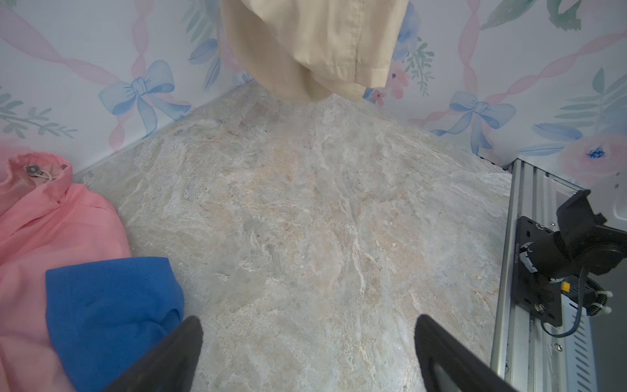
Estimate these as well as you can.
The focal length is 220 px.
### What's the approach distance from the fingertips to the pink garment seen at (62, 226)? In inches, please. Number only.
8.3

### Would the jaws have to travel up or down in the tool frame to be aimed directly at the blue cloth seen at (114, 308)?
down

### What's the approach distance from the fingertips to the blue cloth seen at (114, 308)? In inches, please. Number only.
4.3

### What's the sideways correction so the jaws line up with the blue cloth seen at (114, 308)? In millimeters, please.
left: 216

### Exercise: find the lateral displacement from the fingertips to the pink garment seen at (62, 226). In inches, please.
left: 14.0

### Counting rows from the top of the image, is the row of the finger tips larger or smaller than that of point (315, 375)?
smaller

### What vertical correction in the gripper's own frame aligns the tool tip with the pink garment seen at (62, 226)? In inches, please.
down: 3.5

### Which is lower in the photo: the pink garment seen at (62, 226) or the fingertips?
the fingertips

